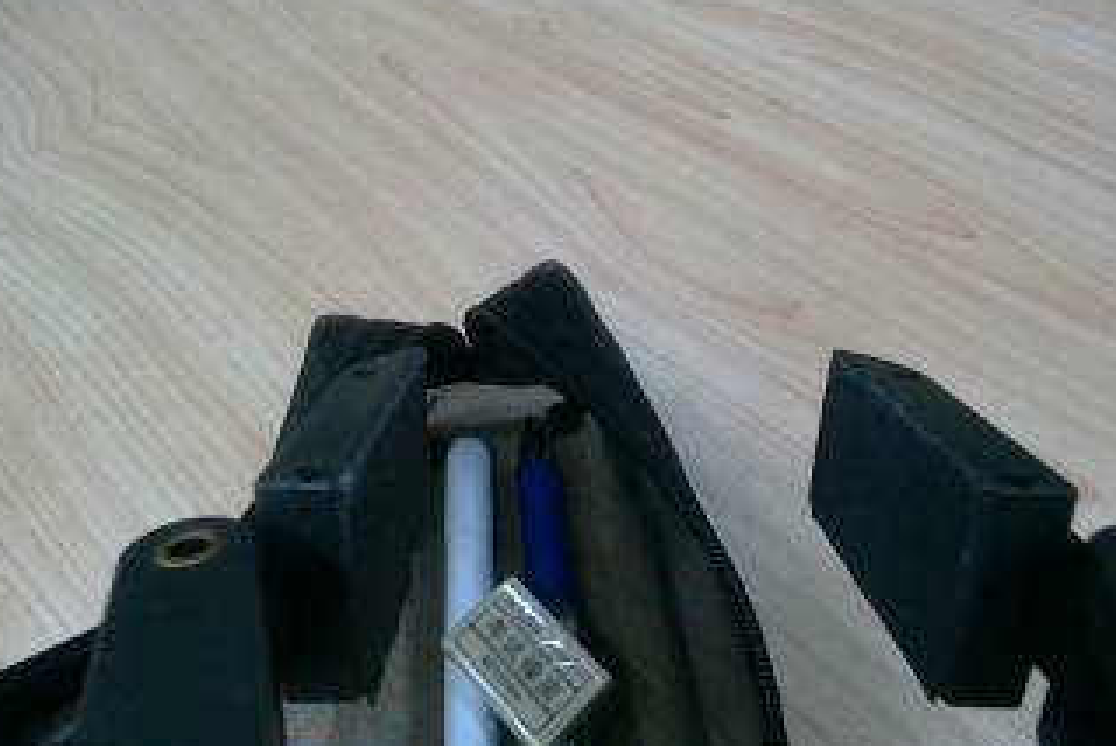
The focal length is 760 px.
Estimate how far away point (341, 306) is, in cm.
25.7
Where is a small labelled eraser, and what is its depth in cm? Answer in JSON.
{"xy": [526, 649], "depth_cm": 16.8}
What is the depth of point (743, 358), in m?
0.23
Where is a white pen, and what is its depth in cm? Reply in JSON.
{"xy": [467, 534], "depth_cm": 19.8}
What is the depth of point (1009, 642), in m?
0.07
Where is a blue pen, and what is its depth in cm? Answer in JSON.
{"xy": [544, 523], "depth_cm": 19.8}
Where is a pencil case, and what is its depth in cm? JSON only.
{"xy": [578, 330], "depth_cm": 16.5}
